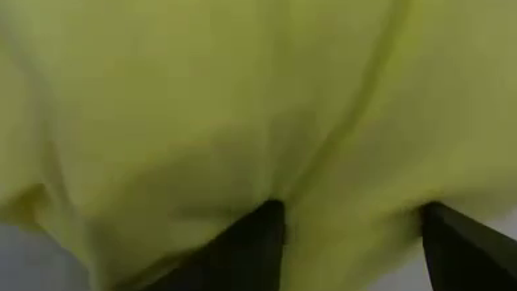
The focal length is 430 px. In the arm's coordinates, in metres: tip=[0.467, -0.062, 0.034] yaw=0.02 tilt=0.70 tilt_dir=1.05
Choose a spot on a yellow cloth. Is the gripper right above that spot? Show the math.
Yellow cloth: pixel (290, 80)
Where the gripper would land: (346, 226)
Gap right in the image ≈ -0.018 m
Gap up in the image ≈ 0.038 m
Image right, in the arm's axes = (cos(yaw), sin(yaw)) = (cos(0.02), sin(0.02)) = (1.000, 0.020)
Image up, in the arm's axes = (-sin(yaw), cos(yaw)) = (-0.020, 1.000)
Move = gap right * image right + gap up * image up = -0.018 * (1.000, 0.020) + 0.038 * (-0.020, 1.000) = (-0.019, 0.038) m
Goal = tip + move = (0.467, -0.062) + (-0.019, 0.038) = (0.448, -0.024) m
Length of the move = sqrt((-0.019)^2 + 0.038^2) = 0.042 m
Lined up (within 0.02 m)? 0.042 >= 0.02, so no
